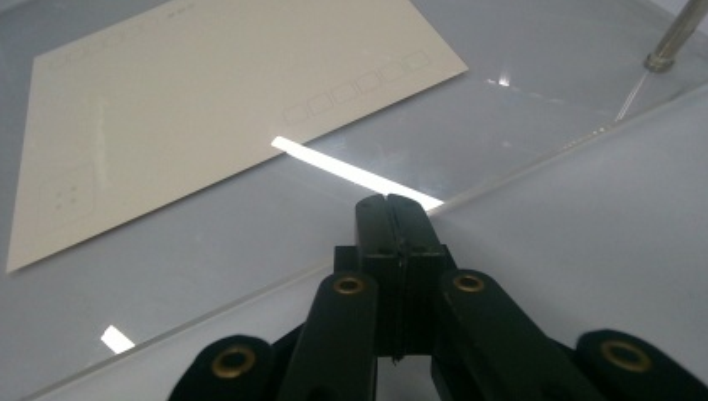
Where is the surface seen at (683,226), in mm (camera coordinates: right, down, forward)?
(129, 10, 143)

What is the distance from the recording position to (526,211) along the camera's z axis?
0.157m

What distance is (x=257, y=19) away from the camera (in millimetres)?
254

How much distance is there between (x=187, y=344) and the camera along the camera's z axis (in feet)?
0.498

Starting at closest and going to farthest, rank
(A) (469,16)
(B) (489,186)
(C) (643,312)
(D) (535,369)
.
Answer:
1. (D) (535,369)
2. (C) (643,312)
3. (B) (489,186)
4. (A) (469,16)

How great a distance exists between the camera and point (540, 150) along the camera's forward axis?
169mm

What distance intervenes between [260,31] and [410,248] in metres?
0.223

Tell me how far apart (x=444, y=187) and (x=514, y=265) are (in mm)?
45

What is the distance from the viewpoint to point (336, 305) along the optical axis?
0.066 metres

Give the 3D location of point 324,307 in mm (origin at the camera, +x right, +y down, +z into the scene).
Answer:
(-5, 19, 65)

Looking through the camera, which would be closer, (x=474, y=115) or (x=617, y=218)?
(x=617, y=218)

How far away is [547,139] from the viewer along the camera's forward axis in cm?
17.1

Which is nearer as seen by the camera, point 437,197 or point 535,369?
point 535,369

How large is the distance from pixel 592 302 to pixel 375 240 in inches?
4.01

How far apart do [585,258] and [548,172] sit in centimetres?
4.1

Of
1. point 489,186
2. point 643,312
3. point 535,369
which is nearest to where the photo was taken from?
point 535,369

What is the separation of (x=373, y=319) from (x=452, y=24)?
206 mm

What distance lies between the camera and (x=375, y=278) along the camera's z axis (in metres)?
0.079

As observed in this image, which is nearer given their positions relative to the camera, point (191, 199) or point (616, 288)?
point (616, 288)

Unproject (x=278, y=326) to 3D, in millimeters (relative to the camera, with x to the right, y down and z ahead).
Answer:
(-28, 47, 138)

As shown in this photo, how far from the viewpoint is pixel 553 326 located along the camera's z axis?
13.3cm

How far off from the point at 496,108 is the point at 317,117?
93mm

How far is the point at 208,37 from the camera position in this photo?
25.5cm
